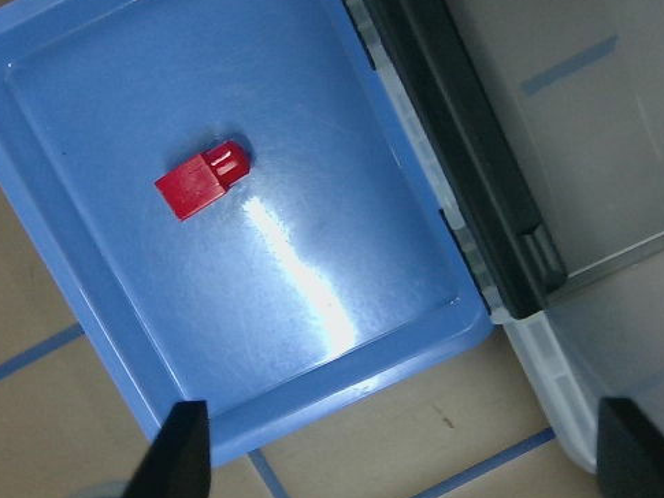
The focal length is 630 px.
Operator: Measure the sideways offset of the red block at (206, 177) from the jaws.
Robot: 11.0 cm left
